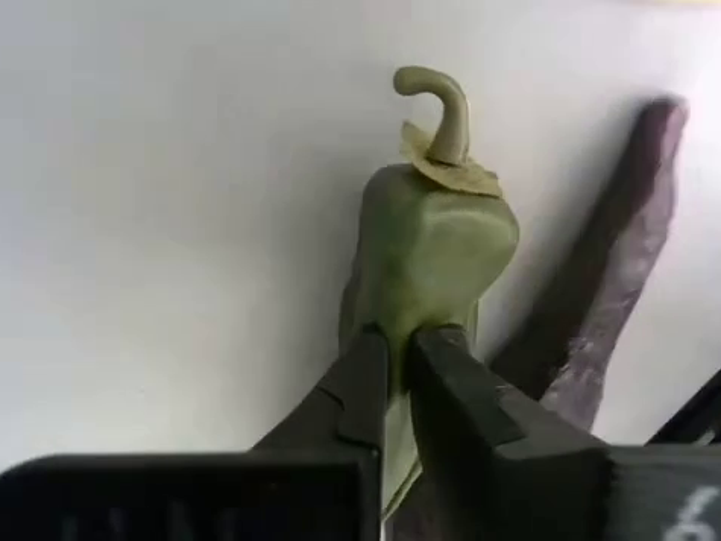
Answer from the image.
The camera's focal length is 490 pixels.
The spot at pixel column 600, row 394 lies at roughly 14 centimetres from the camera.
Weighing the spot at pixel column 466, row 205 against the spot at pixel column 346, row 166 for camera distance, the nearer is the spot at pixel column 466, row 205.
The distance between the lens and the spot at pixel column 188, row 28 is 10 centimetres.
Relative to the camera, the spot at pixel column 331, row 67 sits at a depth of 11 centimetres.
